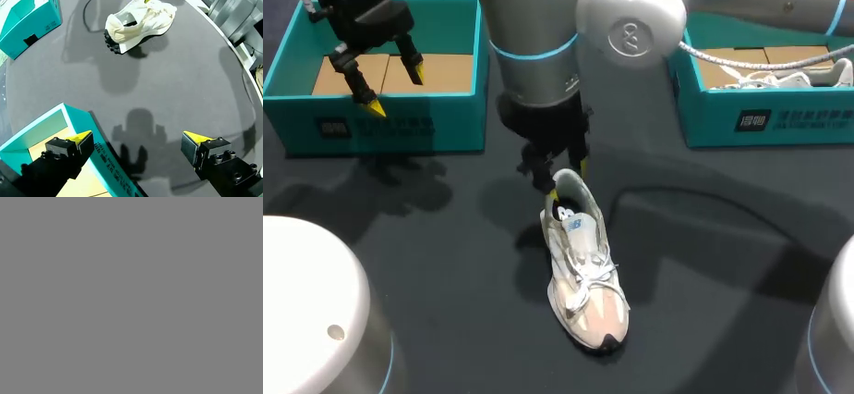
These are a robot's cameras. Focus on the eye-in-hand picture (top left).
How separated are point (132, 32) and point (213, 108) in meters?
0.335

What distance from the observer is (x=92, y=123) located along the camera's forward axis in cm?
29.2

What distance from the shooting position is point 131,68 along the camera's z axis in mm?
346

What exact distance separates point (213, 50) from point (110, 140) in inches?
18.91

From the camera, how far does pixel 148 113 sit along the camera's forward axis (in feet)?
1.046

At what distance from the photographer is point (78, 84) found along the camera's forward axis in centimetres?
33.4

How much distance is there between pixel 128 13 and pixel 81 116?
314mm

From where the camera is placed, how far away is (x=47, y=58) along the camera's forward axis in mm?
354

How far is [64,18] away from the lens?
0.399m

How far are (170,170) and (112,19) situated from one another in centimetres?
42.3

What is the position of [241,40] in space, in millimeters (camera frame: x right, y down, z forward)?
(895, -466, 610)

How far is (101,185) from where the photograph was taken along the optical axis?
0.269 m

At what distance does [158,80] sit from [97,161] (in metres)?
0.259

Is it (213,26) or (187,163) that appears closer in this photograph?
(187,163)

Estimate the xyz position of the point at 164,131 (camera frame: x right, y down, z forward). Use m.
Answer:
(0.084, 0.088, 0.309)

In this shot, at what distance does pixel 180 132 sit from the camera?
308 millimetres

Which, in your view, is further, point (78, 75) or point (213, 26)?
point (213, 26)

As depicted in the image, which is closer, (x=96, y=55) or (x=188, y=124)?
(x=188, y=124)

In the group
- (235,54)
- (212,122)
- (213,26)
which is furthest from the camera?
(213,26)

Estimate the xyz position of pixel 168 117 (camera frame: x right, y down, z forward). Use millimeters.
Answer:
(98, 53, 316)

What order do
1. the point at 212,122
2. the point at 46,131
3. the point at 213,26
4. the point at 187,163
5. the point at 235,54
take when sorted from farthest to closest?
the point at 213,26
the point at 235,54
the point at 212,122
the point at 187,163
the point at 46,131

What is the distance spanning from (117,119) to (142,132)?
73 millimetres

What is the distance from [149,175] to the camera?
0.282 m
